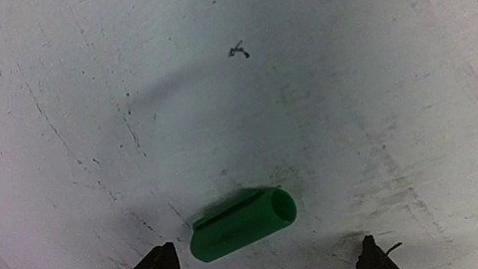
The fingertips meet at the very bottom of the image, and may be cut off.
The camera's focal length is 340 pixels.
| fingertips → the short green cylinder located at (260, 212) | 0.7 inches |
